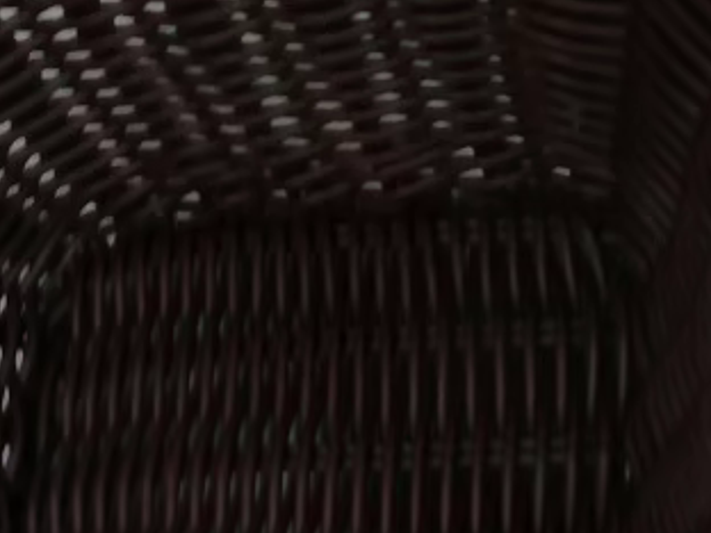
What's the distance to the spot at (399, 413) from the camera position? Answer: Somewhere near 327 mm.
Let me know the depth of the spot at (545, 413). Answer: Its depth is about 318 mm.
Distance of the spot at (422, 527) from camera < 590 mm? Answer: yes
